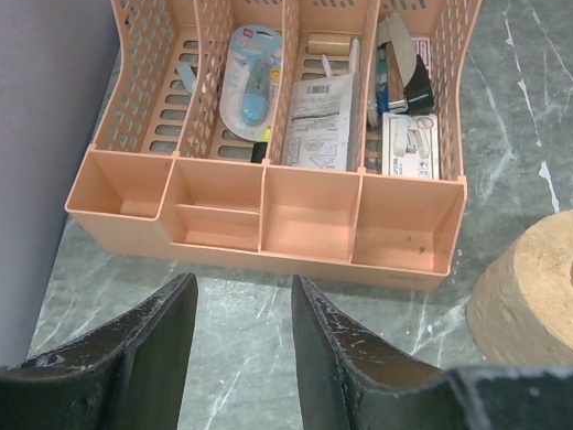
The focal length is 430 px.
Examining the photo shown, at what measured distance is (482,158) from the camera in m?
0.472

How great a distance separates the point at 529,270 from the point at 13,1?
0.485 m

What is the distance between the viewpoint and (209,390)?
0.362 m

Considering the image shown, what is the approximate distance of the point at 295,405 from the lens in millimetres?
357

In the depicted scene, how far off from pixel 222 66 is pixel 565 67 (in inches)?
15.88

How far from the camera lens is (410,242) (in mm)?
423

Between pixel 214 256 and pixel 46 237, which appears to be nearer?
pixel 214 256

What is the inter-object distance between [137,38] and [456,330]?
429 mm

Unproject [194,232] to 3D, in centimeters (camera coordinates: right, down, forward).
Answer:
(-9.1, 1.7, 41.9)

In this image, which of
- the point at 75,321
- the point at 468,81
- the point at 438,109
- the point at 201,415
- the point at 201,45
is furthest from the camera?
the point at 468,81

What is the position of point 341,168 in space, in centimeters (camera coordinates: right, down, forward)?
(5.4, -4.6, 43.7)

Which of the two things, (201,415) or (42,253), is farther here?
(42,253)

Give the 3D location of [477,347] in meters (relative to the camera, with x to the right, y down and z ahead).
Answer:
(0.165, 0.115, 0.377)

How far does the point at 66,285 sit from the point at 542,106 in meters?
0.548

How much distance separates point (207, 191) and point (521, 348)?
288mm

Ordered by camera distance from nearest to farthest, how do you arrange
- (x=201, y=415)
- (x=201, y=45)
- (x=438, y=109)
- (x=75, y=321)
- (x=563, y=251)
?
(x=563, y=251) < (x=201, y=415) < (x=75, y=321) < (x=201, y=45) < (x=438, y=109)

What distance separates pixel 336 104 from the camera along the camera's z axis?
0.480 m

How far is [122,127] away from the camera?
436 millimetres

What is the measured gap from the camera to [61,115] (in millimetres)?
463

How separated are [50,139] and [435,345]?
43.1 centimetres

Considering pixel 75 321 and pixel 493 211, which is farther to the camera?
pixel 493 211

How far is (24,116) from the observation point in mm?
403

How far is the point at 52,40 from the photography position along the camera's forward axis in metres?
0.445
